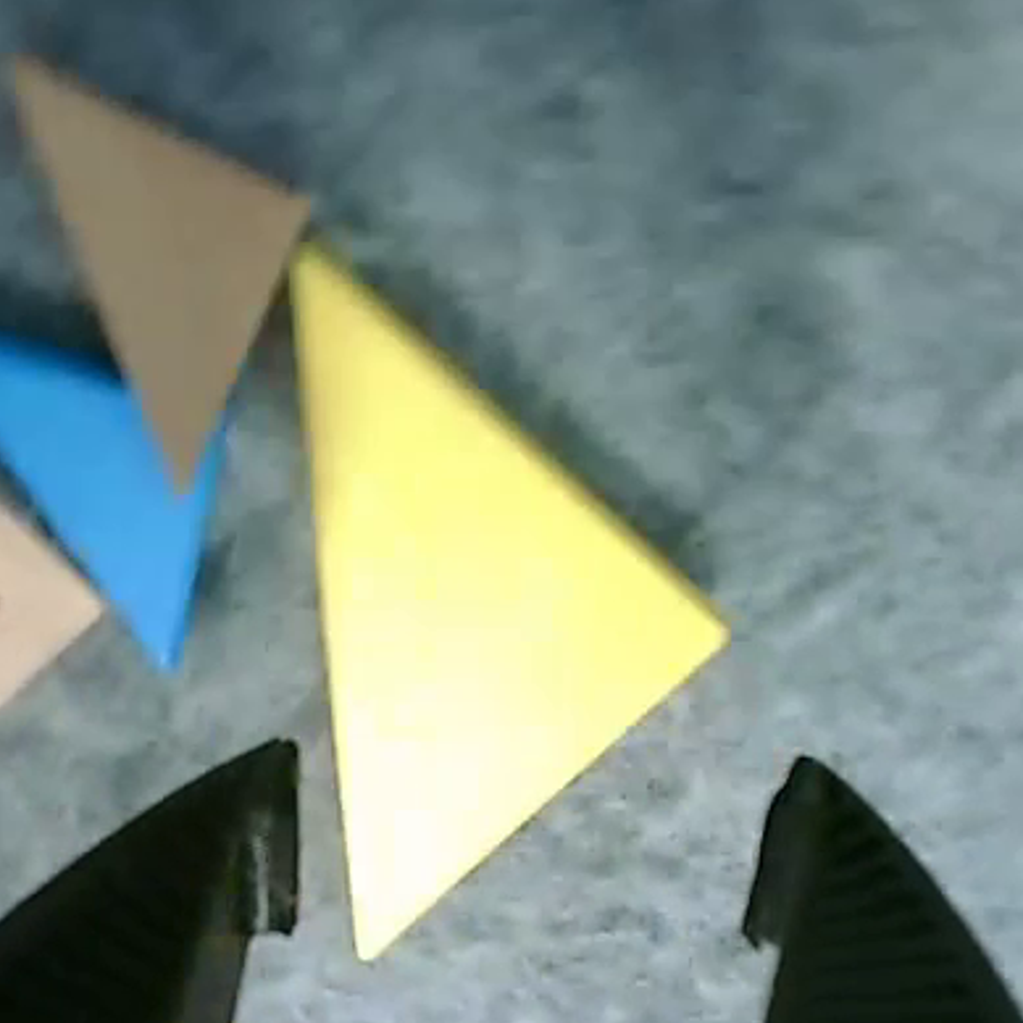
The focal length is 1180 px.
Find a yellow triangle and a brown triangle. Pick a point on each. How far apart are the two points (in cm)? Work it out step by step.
Yellow triangle: at (506, 624), depth ~ 14.3 cm
Brown triangle: at (180, 235), depth ~ 12.5 cm
Offset in the image plane ~ 5.5 cm
Depth offset = 14.3 - 12.5 = 1.8 cm
Straight-line distance = sqrt(offset in the image plane**2 + depth offset**2) = sqrt(5.5**2 + 1.8**2) = 5.8 cm
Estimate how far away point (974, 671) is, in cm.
15.7
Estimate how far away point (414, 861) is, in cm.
15.8
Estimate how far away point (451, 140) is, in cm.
13.0
